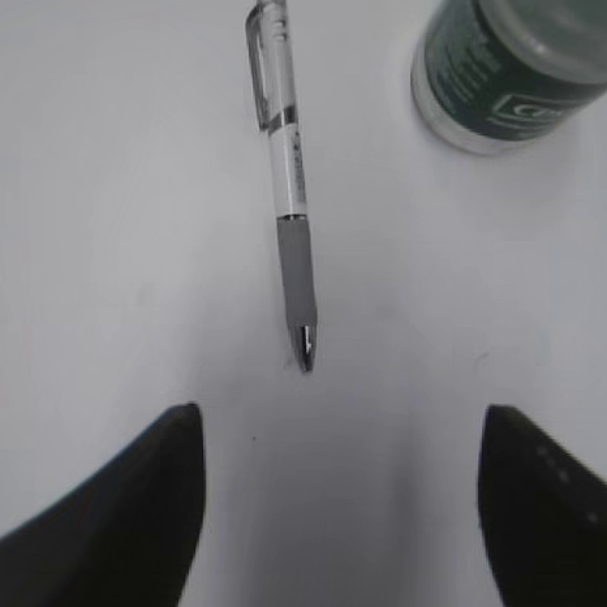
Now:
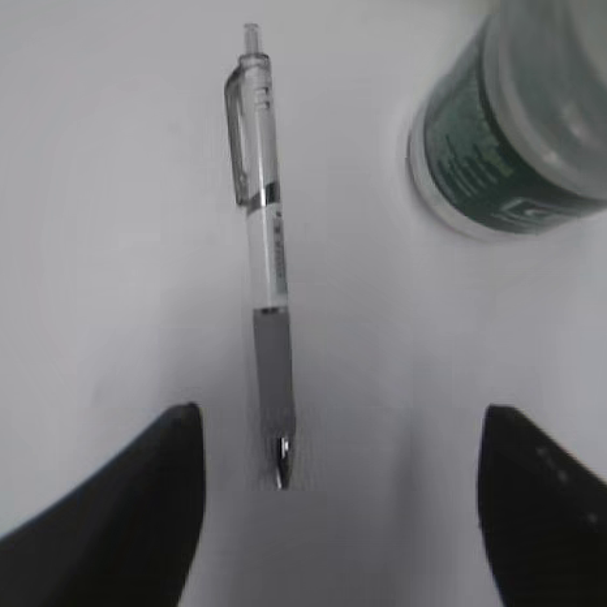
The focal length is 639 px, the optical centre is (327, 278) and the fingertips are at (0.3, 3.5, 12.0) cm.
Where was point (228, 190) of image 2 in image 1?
[251, 119]
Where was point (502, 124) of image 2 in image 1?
[490, 20]
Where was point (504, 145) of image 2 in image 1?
[493, 40]
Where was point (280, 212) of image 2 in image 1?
[298, 132]
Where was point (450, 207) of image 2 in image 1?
[451, 122]
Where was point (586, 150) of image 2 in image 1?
[571, 34]
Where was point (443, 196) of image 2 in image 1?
[444, 110]
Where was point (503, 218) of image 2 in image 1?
[497, 121]
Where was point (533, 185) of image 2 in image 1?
[520, 76]
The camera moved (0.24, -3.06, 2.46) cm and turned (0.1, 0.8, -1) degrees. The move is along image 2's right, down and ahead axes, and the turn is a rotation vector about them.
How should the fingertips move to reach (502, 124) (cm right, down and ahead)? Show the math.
In image 1: (490, 20)
Lens distortion: small
Corrected for the turn = (490, 20) rotated by (-0.1, -0.8, 1) degrees = (485, 25)
Parallax in y = 25 - 124 = -99 px
Pixels from centre = 25 - 278 = -253 px
Depth = (focal length * move down - pixels from centre * move ahead) / parallax = (639 * (-3.06) - (-253) * 2.46) / (-99) = (-1955.34 - (-622.38)) / (-99) = -1332.96 / (-99) = 13.5 cm
Right of the camera = (x - centre x) * depth / focal length = (502 - 327) * 13.5 / 639 = 3.7 cm
Down from the camera = (y - centre y) * depth / focal length = (124 - 278) * 13.5 / 639 = -3.3 cm
Offset = (right, down, depth) - fingertips = (3.7, -3.3, 13.5) - (0.3, 3.5, 12.0) = (3.4, -6.8, 1.5) cm
If I closed now, would that point be between the fingertips? no
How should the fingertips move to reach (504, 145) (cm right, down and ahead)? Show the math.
In image 1: (493, 40)
Lens distortion: small
Corrected for the turn = (493, 40) rotated by (-0.1, -0.8, 1) degrees = (488, 45)
Parallax in y = 45 - 145 = -100 px
Pixels from centre = 45 - 278 = -233 px
Depth = (focal length * move down - pixels from centre * move ahead) / parallax = (639 * (-3.06) - (-233) * 2.46) / (-100) = (-1955.34 - (-573.18)) / (-100) = -1382.16 / (-100) = 13.8 cm
Right of the camera = (x - centre x) * depth / focal length = (504 - 327) * 13.8 / 639 = 3.8 cm
Down from the camera = (y - centre y) * depth / focal length = (145 - 278) * 13.8 / 639 = -2.9 cm
Offset = (right, down, depth) - fingertips = (3.8, -2.9, 13.8) - (0.3, 3.5, 12.0) = (3.5, -6.4, 1.8) cm
If I closed now, would that point be between the fingertips? no
